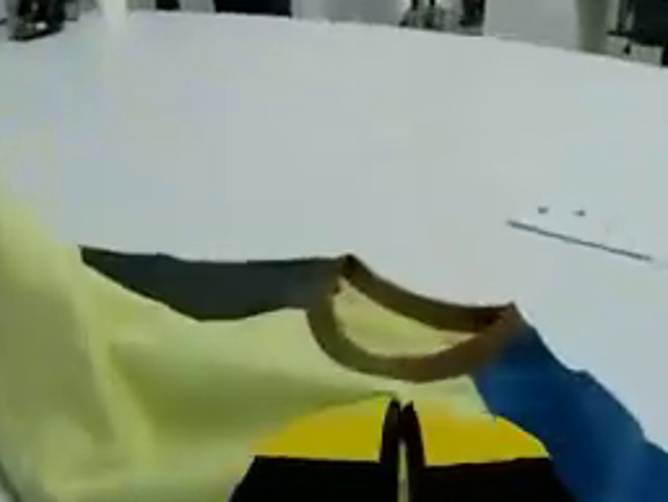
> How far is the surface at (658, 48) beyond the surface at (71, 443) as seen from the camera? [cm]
235.2 centimetres
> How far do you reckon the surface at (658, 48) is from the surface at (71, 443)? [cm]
331.3 centimetres
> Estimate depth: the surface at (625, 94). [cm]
67.9 centimetres
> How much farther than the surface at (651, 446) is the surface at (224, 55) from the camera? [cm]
69.4 centimetres
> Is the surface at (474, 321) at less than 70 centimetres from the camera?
yes
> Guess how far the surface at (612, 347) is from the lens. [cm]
31.0 centimetres
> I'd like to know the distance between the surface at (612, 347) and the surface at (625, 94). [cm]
52.2 centimetres
